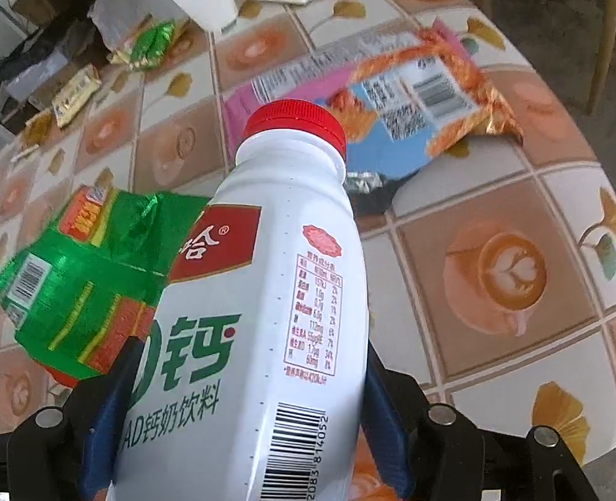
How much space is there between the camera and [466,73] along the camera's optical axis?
0.213m

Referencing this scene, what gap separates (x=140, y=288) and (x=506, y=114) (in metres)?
0.272

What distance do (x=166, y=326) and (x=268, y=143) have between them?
0.227 ft

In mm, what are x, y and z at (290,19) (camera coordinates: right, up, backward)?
(-10, 250, -363)

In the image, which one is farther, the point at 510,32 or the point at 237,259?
the point at 510,32

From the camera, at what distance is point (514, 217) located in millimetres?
202

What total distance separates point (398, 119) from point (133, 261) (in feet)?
0.688

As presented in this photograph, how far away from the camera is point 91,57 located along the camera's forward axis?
3.592ft

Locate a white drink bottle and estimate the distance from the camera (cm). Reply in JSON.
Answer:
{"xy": [246, 365], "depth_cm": 7.7}

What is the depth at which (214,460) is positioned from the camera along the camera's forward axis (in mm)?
67

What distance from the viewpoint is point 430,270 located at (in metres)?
0.207

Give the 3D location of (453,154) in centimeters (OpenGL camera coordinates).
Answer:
(9.6, 6.1, -23.1)

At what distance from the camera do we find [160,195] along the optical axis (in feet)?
0.877

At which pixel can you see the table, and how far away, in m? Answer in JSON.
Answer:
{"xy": [496, 222], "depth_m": 0.205}

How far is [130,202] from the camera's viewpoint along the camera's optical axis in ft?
0.887

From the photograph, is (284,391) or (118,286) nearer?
(284,391)

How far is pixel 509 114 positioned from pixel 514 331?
12.7 cm

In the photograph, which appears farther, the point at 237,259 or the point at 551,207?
the point at 551,207

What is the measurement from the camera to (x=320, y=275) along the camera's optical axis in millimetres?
95
